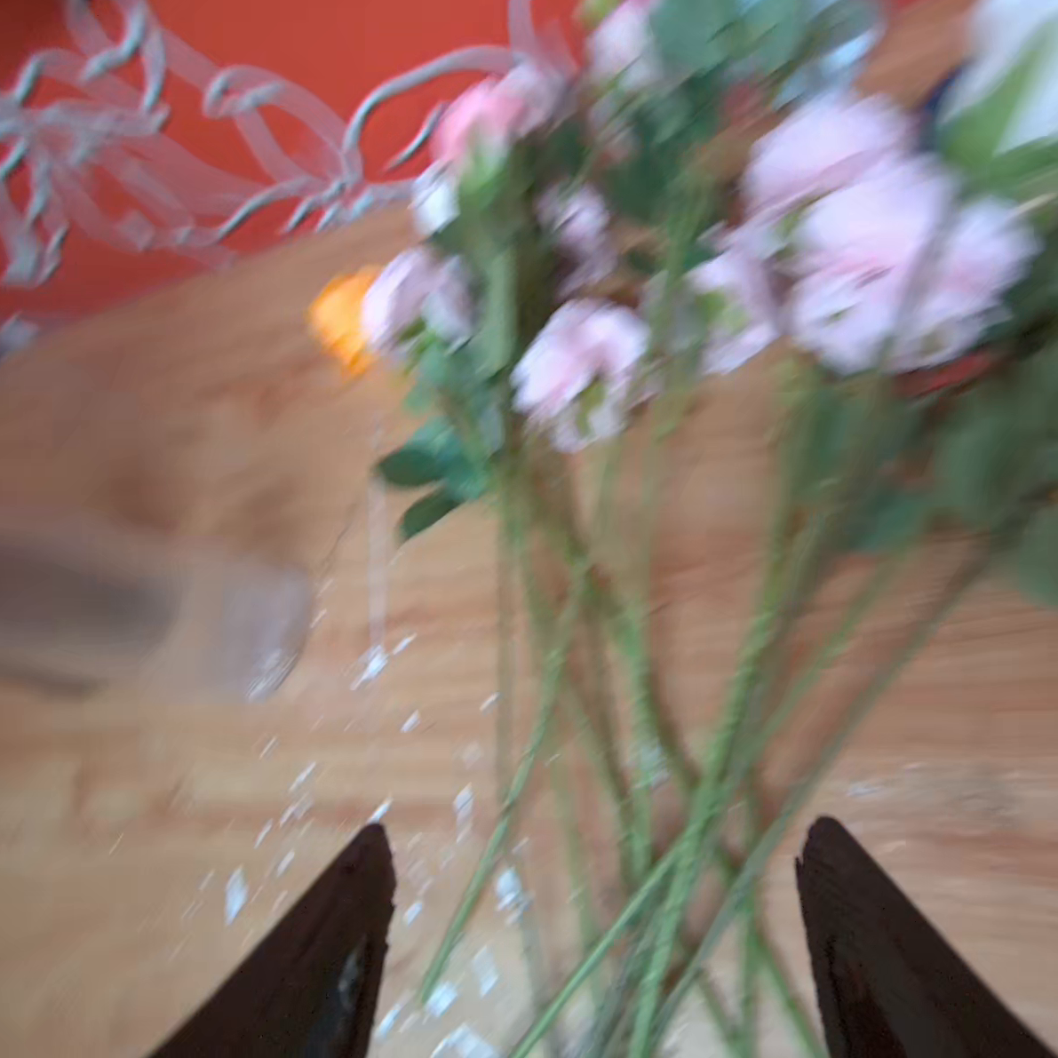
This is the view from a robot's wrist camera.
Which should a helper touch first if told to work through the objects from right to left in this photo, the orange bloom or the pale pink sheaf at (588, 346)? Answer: the pale pink sheaf
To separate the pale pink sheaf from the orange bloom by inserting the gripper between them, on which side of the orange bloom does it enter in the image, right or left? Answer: right
